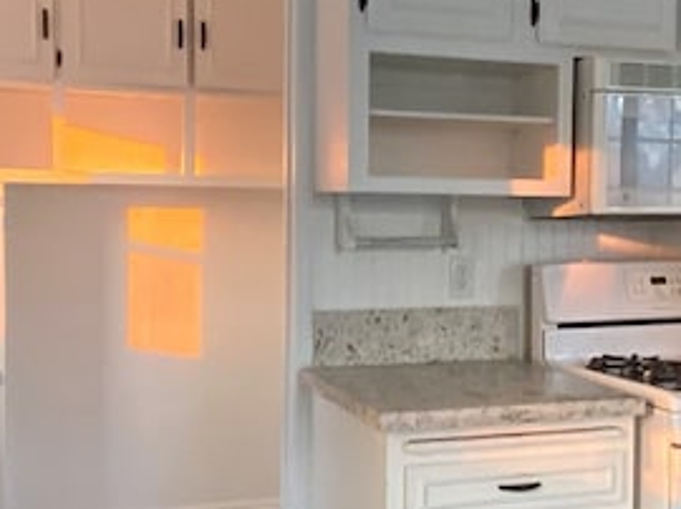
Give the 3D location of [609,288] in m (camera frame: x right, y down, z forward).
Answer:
(0.76, 0.10, 2.85)

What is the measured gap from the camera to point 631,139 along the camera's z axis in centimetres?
262

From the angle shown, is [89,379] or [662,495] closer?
[662,495]

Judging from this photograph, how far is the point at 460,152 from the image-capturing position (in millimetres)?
2892

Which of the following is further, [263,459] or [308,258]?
[263,459]

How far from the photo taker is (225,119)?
164 inches

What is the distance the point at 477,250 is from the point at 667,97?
66 cm

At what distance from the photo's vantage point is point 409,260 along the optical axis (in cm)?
282

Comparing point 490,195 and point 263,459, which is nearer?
point 490,195

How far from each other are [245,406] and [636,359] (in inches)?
81.4

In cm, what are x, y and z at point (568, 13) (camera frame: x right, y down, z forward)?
(59, -62, 259)

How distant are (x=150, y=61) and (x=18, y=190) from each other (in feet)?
2.49

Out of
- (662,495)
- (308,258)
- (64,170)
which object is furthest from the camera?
(64,170)

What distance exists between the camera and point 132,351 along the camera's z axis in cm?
425

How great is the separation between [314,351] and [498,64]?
909 millimetres

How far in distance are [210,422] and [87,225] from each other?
97cm

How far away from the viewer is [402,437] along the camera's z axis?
218 cm

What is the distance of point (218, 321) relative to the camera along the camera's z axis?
4352 mm

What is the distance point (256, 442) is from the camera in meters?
4.44

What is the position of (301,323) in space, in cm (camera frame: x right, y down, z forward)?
(-10, 19, 274)

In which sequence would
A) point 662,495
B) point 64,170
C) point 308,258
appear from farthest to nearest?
point 64,170 → point 308,258 → point 662,495

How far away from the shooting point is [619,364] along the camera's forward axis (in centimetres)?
274

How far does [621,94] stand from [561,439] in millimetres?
918
